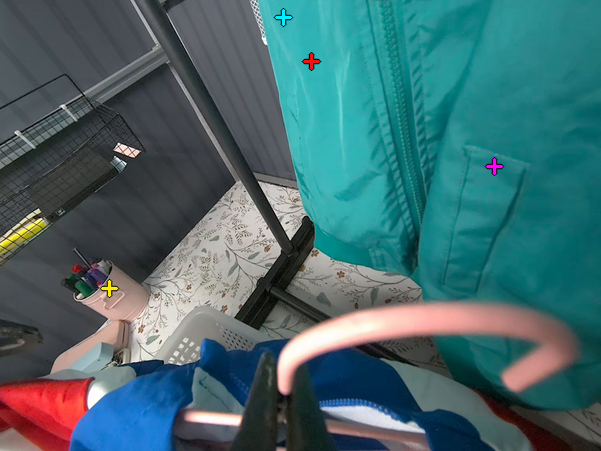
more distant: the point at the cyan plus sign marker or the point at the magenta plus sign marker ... The point at the cyan plus sign marker
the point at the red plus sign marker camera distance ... 8.0 inches
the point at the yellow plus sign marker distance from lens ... 21.3 inches
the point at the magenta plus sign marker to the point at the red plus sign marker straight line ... 5.8 inches
